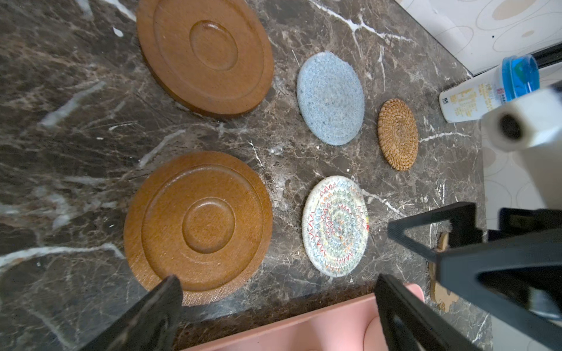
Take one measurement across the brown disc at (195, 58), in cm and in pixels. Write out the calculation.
Actual size: about 10.5 cm
Edge pixels: (145, 58), (272, 58)
Size in the image = 272 - 145 = 127 px
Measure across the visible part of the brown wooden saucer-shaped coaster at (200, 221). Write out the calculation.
Actual size: about 10.7 cm
Edge pixels: (133, 199), (264, 254)
Size in the image = sqrt((264 - 133)^2 + (254 - 199)^2) = 142 px
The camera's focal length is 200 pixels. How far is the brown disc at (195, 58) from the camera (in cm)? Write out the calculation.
Distance = focal length * actual size / size in the image = 200 * 10.5 / 127 = 16.5 cm
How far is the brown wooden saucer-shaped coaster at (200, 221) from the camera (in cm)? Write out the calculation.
Distance = focal length * actual size / size in the image = 200 * 10.7 / 142 = 15.1 cm
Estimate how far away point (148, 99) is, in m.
0.148
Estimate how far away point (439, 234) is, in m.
0.365
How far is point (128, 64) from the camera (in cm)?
14.2
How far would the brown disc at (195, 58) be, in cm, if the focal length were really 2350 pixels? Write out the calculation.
Distance = focal length * actual size / size in the image = 2350 * 10.5 / 127 = 194.3 cm
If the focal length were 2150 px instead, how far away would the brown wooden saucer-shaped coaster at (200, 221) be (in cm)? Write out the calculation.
Distance = focal length * actual size / size in the image = 2150 * 10.7 / 142 = 162.0 cm
